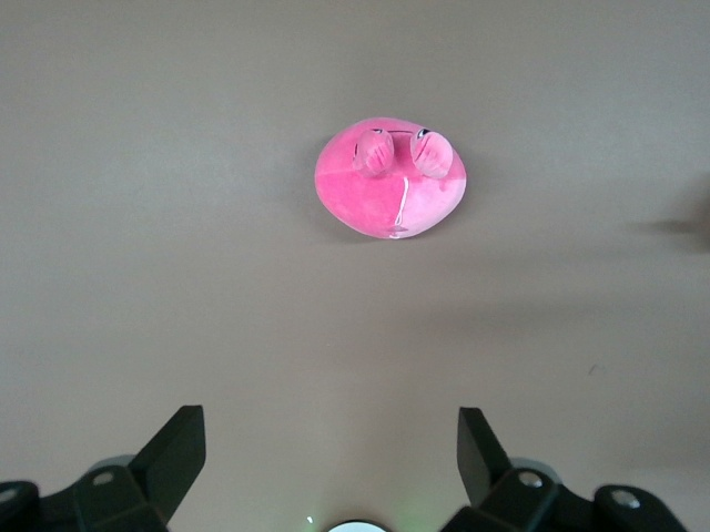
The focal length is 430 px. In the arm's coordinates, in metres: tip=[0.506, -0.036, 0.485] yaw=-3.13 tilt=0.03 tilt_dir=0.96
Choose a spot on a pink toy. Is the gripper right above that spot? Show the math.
Pink toy: at (388, 183)
Going straight down, the gripper lands at: (357, 276)
Gap right in the picture ≈ 0.041 m
Gap up in the picture ≈ 0.123 m
Picture right, in the arm's axes = (cos(yaw), sin(yaw)) = (cos(-3.13), sin(-3.13)) = (-1.000, -0.012)
Picture up, in the arm's axes = (-sin(yaw), cos(yaw)) = (0.012, -1.000)
Move = gap right × picture right + gap up × picture up = 0.041 × (-1.000, -0.012) + 0.123 × (0.012, -1.000) = (-0.040, -0.123) m
Goal = tip + move = (0.506, -0.036) + (-0.040, -0.123) = (0.466, -0.159) m
Length of the move = √((-0.040)² + (-0.123)²) = 0.129 m
Lined up (within 0.02 m)? 0.129 ≥ 0.02, so no
